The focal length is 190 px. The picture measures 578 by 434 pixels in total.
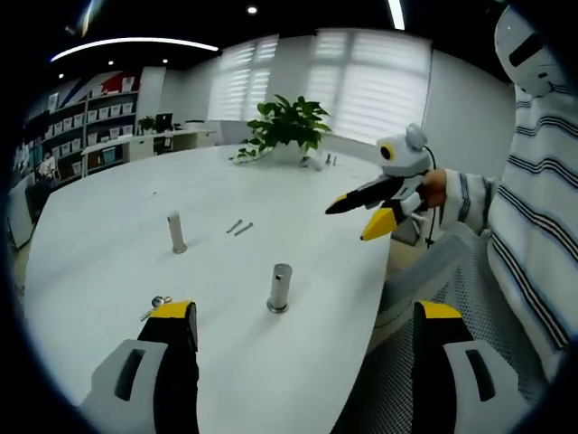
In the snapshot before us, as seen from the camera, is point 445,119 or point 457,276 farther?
point 445,119

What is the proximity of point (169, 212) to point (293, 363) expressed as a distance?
1.269ft

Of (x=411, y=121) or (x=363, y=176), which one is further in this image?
(x=411, y=121)

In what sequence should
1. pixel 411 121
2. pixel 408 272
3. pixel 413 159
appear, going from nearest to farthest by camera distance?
pixel 413 159, pixel 408 272, pixel 411 121

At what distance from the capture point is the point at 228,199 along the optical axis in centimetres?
46.4

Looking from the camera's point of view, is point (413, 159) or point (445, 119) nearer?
point (413, 159)

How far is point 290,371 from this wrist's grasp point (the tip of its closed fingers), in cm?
9.8

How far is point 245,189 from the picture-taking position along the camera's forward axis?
1.783 feet

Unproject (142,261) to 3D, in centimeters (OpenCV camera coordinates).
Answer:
(-24.8, 6.2, 21.7)

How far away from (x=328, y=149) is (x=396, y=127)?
3.173 feet

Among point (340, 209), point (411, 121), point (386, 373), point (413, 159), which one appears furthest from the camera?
point (411, 121)

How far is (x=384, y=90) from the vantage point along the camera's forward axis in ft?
5.974

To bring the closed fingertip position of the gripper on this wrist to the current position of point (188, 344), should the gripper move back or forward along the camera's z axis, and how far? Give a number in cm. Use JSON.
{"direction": "back", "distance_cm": 5.4}

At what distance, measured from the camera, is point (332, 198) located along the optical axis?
607 millimetres

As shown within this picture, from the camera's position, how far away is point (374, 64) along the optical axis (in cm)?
172.5

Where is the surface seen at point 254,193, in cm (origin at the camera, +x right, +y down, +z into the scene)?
(-13.4, -8.2, 53.0)

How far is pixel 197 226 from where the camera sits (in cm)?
33.4

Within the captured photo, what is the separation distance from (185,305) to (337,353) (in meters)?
0.168

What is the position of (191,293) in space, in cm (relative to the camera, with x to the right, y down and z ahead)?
(-14.2, 9.2, 20.4)

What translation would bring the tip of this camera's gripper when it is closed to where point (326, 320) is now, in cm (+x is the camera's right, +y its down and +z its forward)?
(2.8, 6.4, 9.9)

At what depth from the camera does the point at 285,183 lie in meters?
0.661

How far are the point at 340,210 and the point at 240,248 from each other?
0.183m

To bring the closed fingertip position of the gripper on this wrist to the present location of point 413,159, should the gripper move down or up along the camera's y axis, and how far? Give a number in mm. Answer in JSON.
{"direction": "up", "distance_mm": 147}

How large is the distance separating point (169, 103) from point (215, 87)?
1.828 m

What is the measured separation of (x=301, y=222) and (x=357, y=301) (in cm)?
22.1

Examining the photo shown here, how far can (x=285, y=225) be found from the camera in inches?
15.78

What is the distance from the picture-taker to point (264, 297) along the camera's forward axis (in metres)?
0.230
